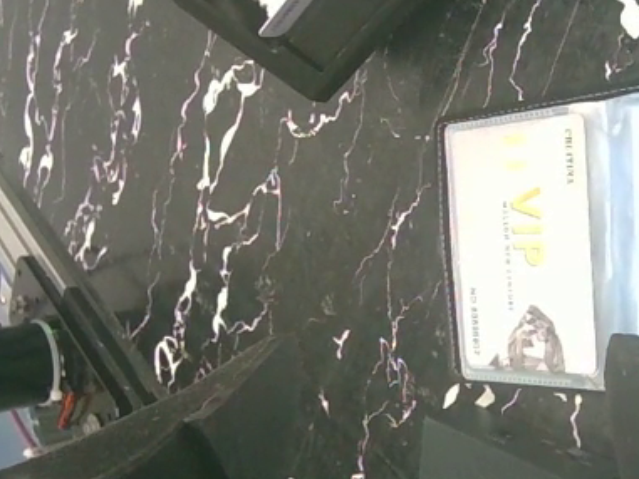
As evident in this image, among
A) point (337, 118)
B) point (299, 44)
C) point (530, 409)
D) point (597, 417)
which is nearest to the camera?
point (597, 417)

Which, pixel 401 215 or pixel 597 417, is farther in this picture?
pixel 401 215

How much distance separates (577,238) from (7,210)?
0.566 m

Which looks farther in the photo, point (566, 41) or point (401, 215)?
point (401, 215)

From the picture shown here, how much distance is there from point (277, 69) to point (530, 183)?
11.4cm

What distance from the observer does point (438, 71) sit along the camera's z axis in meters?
0.284

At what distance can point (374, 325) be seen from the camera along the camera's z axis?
322 mm

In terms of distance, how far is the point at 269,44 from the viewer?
28.5cm

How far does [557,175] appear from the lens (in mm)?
231

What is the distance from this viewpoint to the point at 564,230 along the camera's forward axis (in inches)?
9.03

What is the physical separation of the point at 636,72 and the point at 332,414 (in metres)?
0.211

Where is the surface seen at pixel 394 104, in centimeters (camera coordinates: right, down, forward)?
(3.2, -5.6, 30.5)

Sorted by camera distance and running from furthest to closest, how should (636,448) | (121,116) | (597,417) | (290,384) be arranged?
(121,116)
(597,417)
(290,384)
(636,448)

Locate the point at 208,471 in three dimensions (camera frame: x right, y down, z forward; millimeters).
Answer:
(-14, 31, 100)

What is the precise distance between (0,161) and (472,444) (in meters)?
0.562

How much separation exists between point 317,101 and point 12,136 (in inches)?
16.79

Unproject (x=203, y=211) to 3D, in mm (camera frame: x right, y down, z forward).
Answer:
(-62, -15, 430)

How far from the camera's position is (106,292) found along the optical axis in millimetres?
537

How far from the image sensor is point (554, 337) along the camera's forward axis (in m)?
0.234

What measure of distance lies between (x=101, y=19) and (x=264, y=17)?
271 mm

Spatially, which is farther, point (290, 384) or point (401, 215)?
point (401, 215)

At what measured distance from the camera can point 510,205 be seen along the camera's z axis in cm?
24.5

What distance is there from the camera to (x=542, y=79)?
0.809 ft
